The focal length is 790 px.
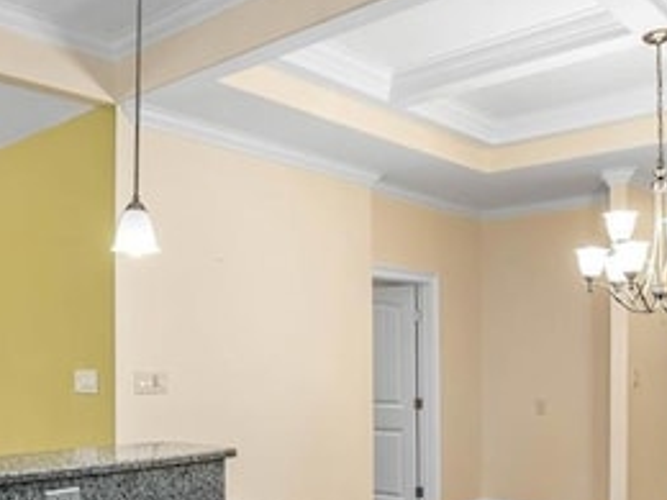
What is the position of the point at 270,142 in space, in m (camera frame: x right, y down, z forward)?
(-0.39, -0.61, 4.79)

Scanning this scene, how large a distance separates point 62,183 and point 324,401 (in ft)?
6.87

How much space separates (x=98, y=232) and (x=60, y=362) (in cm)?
78

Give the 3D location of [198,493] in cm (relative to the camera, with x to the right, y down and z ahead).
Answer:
(-45, 81, 253)

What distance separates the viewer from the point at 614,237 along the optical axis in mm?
4076

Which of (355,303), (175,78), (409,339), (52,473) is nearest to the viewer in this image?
(52,473)

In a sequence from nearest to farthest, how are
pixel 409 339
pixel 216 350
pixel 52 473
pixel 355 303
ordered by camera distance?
pixel 52 473, pixel 216 350, pixel 355 303, pixel 409 339

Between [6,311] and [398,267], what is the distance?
2.90m

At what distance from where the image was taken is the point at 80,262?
408 cm

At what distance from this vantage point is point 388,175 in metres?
5.77

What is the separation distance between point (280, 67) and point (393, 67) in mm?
717

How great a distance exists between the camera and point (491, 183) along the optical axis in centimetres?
607

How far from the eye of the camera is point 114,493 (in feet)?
7.45

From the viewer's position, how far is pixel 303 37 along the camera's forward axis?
3239mm

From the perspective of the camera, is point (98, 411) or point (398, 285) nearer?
point (98, 411)

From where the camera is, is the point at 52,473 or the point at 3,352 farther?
the point at 3,352

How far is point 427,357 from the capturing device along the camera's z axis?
6363 mm

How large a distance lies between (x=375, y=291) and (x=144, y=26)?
3.55m

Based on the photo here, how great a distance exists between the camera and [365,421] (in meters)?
5.35

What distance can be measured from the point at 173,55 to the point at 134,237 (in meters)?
1.38

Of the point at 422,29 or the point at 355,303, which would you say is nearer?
the point at 422,29

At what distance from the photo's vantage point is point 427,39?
4.17 m

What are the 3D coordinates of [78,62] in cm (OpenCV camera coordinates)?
(-122, -87, 380)
